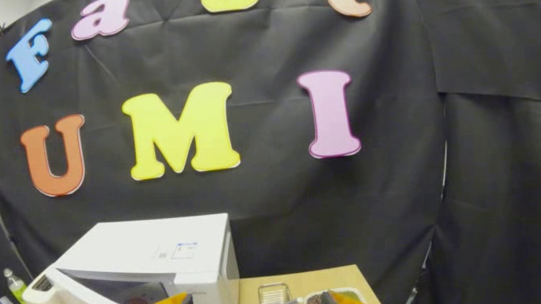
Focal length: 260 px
Q: what is distance of the spot at 360,175 to the camera
Answer in a sentence.
A: It's roughly 805mm from the lens.
Q: what is distance of the spot at 204,148 to the camera
Answer in a sentence.
A: It's roughly 768mm from the lens.
Q: what is distance of the spot at 289,232 to the camera
Answer in a sentence.
A: It's roughly 801mm from the lens.
Q: what is distance of the spot at 117,176 to the camera
Answer in a sentence.
A: It's roughly 725mm from the lens.
Q: what is distance of the spot at 338,143 to the camera
Answer in a sentence.
A: It's roughly 789mm from the lens.
Q: what is distance of the spot at 179,49 to the camera
Answer in a sentence.
A: It's roughly 721mm from the lens.
Q: Judge whether the spot at 118,130 lies more than 2000mm away from the camera. True or false?
A: false
